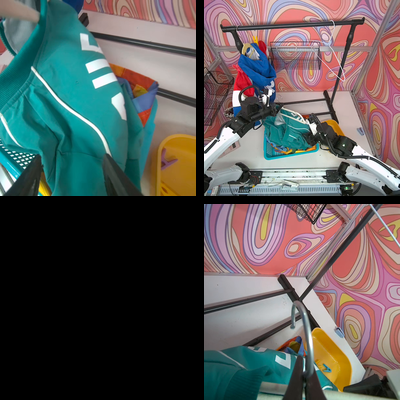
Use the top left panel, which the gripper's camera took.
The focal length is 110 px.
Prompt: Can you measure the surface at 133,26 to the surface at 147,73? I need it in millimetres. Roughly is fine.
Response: 241 mm

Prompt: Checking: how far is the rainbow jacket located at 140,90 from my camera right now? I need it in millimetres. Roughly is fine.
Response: 243 mm

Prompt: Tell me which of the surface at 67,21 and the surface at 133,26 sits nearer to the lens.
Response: the surface at 67,21

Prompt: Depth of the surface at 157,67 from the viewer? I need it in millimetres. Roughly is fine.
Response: 420 mm

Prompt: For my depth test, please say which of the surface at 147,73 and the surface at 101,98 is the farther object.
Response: the surface at 147,73

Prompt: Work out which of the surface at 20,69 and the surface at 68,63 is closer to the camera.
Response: the surface at 20,69

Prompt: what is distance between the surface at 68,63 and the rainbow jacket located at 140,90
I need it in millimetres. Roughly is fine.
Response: 157 mm

